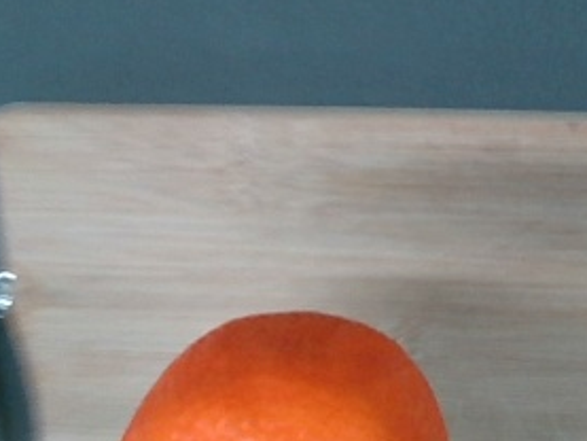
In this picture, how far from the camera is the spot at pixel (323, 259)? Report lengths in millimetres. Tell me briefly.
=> Somewhere near 292 millimetres.
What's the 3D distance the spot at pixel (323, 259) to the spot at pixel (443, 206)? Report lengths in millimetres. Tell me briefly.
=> I get 47 millimetres.
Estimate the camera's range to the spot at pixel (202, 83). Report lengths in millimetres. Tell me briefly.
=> The depth is 292 millimetres.
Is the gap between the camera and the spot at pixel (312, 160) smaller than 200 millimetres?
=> No.
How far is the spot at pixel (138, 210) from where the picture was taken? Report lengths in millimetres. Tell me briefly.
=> Its depth is about 297 millimetres.
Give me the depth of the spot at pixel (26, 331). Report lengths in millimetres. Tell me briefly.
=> Its depth is about 319 millimetres.
